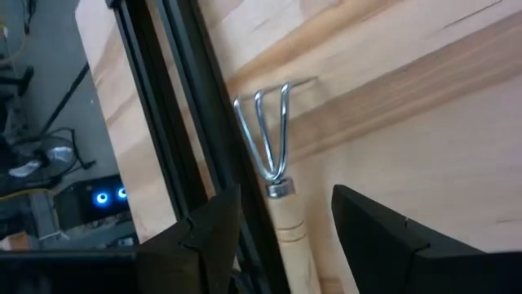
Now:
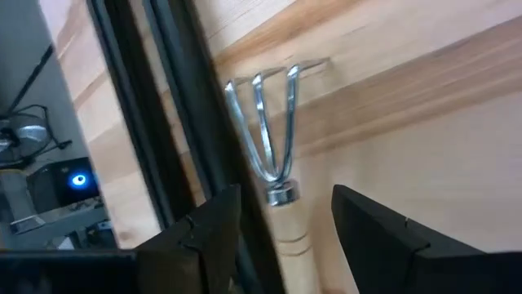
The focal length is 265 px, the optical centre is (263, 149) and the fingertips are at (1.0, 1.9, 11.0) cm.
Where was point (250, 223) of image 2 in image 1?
[256, 213]
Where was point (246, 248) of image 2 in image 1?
[251, 236]
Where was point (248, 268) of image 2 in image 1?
[253, 253]
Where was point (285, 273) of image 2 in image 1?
[285, 259]
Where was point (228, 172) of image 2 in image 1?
[237, 174]
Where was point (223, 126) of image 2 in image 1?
[233, 136]
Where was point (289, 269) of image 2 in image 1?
[287, 254]
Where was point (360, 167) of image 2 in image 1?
[350, 163]
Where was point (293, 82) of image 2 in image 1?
[287, 98]
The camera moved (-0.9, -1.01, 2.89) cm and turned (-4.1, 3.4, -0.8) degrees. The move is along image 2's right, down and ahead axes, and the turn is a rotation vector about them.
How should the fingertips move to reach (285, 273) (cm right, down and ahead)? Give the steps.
Same point in image 1: (285, 259)
Lens distortion: small
Without the rotation = (285, 259) rotated by (4.1, -3.4, 0.8) degrees = (267, 237)
Shift in y = 237 - 273 = -36 px
Pixels from centre = 237 - 149 = 88 px
Depth = (focal length * move down - pixels from centre * move ahead) / shift = (265 * (-1.01) - 88 * 2.89) / (-36) = (-267.65 - 254.32) / (-36) = -521.97 / (-36) = 14.5 cm
Right of the camera = (x - centre x) * depth / focal length = (285 - 263) * 14.5 / 265 = 1.2 cm
Down from the camera = (y - centre y) * depth / focal length = (273 - 149) * 14.5 / 265 = 6.8 cm
Offset = (right, down, depth) - fingertips = (1.2, 6.8, 14.5) - (1.0, 1.9, 11.0) = (0.2, 4.9, 3.5) cm
Between the fingers? no
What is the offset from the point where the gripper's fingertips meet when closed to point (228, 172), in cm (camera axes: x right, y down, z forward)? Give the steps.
Same point in image 1: (237, 174)
Lens distortion: small
Without the rotation = (237, 174) rotated by (4.1, -3.4, 0.8) degrees = (221, 155)
Shift in y = 155 - 172 = -17 px
Pixels from centre = 155 - 149 = 6 px
Depth = (focal length * move down - pixels from centre * move ahead) / shift = (265 * (-1.01) - 6 * 2.89) / (-17) = (-267.65 - 17.34) / (-17) = -284.99 / (-17) = 16.8 cm
Right of the camera = (x - centre x) * depth / focal length = (228 - 263) * 16.8 / 265 = -2.2 cm
Down from the camera = (y - centre y) * depth / focal length = (172 - 149) * 16.8 / 265 = 1.5 cm
Offset = (right, down, depth) - fingertips = (-2.2, 1.5, 16.8) - (1.0, 1.9, 11.0) = (-3.2, -0.4, 5.8) cm
Between the fingers? no
